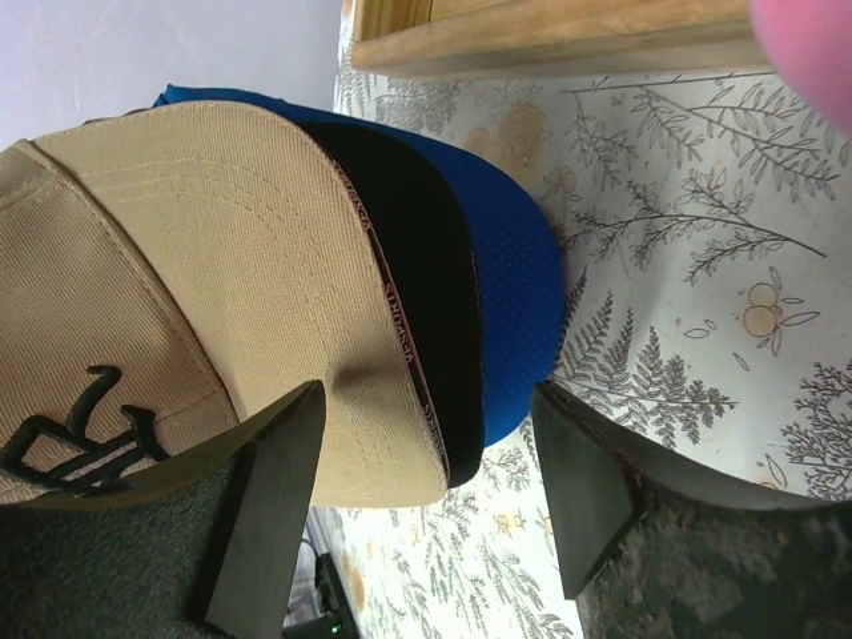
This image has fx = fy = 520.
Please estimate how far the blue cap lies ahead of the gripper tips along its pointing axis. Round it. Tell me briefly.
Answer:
Roughly 6 centimeters ahead of the tips.
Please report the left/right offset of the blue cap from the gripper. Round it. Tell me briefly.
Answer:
Probably 3 centimeters right.
